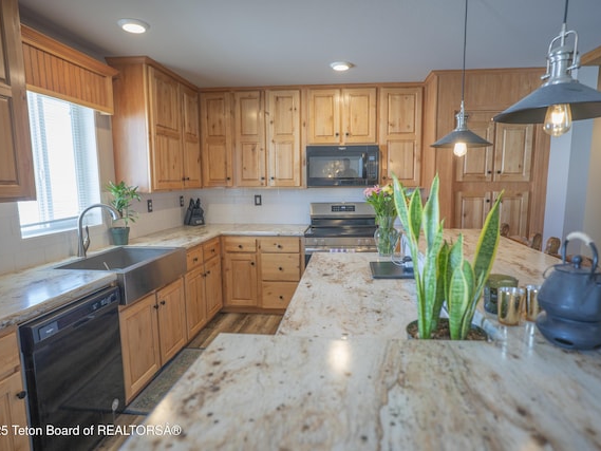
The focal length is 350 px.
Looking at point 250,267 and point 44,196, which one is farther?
point 250,267

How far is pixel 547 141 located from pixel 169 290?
353cm

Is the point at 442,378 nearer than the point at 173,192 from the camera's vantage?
Yes

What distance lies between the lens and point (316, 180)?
3712mm

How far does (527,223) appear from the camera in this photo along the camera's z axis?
3.31 m

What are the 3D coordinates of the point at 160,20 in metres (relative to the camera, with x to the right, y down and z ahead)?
(-0.85, -1.25, 2.17)

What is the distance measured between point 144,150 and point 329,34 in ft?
5.45

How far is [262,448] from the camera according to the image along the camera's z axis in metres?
0.57

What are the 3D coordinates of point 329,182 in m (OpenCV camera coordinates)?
(0.30, -0.46, 3.70)

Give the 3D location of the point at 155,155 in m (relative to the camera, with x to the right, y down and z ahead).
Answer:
(-1.19, -0.58, 2.93)

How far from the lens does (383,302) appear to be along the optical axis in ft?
4.82

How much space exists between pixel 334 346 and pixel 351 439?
33cm

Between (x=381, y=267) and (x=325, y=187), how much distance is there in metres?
1.98

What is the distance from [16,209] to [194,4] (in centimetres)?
154

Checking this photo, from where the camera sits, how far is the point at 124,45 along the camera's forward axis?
2569mm

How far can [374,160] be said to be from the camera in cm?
359

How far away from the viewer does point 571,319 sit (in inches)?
33.7

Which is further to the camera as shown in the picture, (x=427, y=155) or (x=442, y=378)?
(x=427, y=155)

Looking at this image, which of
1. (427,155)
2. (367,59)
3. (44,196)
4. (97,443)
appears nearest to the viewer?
(97,443)

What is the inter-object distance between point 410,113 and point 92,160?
9.48 ft

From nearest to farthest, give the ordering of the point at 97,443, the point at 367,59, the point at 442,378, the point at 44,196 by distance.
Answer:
the point at 442,378 → the point at 97,443 → the point at 44,196 → the point at 367,59

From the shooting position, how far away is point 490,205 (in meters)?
3.35

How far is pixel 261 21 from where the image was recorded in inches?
86.6
